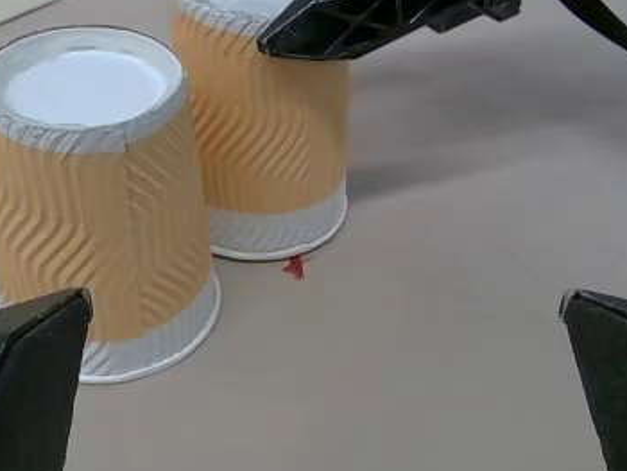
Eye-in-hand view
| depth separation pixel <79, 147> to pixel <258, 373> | 0.05 m |
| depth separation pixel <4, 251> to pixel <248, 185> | 0.05 m |
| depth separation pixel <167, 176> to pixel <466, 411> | 0.03 m |
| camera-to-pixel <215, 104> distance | 0.22 m |
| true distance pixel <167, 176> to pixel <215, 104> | 0.04 m |
